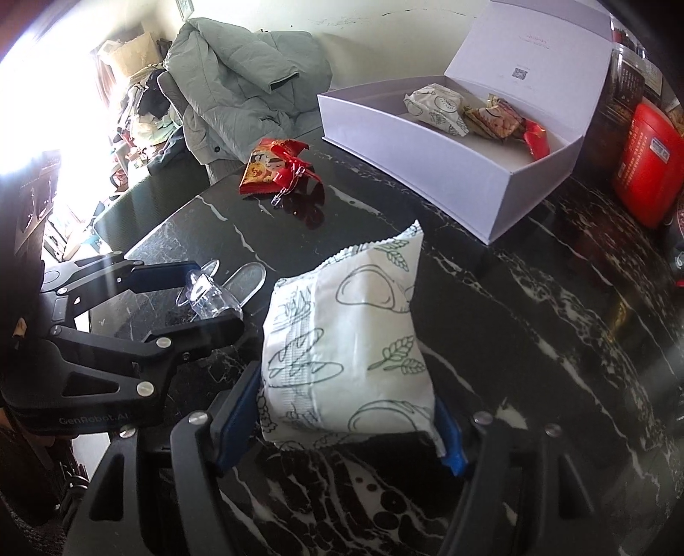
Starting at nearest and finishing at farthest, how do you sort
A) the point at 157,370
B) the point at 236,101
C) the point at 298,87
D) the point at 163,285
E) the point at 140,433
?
the point at 140,433 → the point at 157,370 → the point at 163,285 → the point at 236,101 → the point at 298,87

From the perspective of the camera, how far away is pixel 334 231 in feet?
0.605

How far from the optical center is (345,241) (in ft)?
0.582

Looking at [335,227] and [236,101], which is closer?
[335,227]

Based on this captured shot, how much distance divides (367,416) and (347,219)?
0.147 meters

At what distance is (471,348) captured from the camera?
0.127 meters

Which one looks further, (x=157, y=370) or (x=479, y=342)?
(x=479, y=342)

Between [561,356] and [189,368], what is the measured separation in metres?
0.228

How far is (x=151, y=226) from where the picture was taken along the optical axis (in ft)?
2.521

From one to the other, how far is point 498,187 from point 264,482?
0.206m

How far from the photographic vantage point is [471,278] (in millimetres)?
149

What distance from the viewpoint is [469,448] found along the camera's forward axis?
0.063 meters

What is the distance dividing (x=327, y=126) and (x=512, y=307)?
253mm

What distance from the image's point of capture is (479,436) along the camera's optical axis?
0.065m

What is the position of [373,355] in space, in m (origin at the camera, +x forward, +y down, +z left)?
(0.083, 0.019, -0.011)

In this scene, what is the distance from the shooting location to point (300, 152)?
0.236 meters

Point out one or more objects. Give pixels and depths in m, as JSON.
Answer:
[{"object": "white snack packet", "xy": [346, 342], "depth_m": 0.087}]

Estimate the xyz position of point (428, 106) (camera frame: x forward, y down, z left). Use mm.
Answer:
(222, -208, -97)
